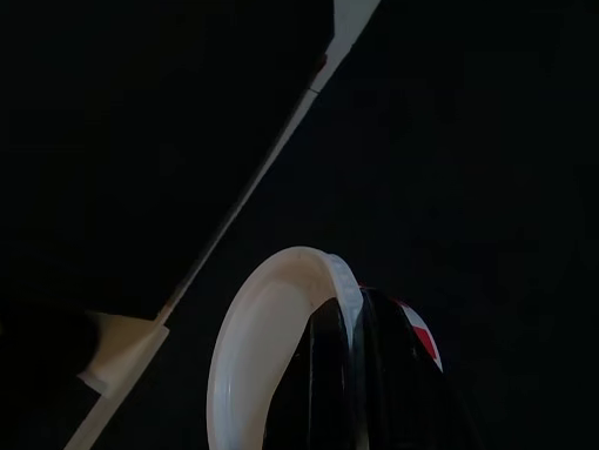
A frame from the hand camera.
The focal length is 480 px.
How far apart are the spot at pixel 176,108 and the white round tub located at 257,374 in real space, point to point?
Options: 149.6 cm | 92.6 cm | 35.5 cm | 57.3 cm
35.5 cm
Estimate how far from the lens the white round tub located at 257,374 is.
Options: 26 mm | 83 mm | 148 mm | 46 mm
148 mm
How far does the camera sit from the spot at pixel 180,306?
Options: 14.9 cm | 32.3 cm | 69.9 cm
69.9 cm
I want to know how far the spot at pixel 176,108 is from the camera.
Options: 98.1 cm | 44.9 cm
44.9 cm
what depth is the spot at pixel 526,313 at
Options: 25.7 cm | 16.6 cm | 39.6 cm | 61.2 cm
61.2 cm
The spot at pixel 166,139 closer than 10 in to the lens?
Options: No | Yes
No
